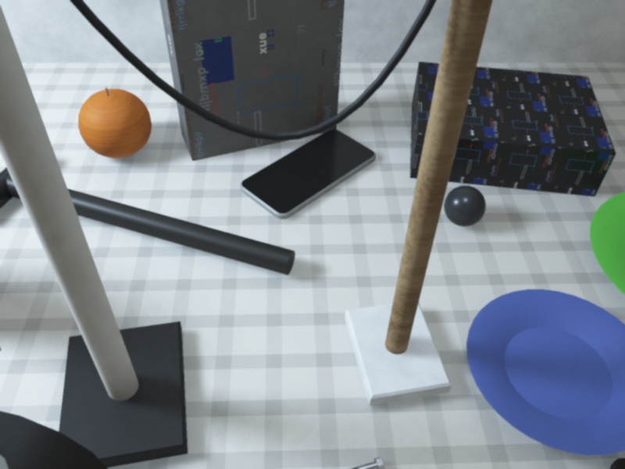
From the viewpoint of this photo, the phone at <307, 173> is 0.673 m away.
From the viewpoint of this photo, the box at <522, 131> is 0.646 m away.
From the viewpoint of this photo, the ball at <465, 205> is 0.601 m away.
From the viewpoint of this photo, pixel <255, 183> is 0.660 m away.
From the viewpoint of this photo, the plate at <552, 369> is 0.507 m away.
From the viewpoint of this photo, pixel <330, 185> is 0.661 m away.
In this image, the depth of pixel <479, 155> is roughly 0.648 m.
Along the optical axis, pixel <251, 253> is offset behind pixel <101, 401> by 0.103 m.
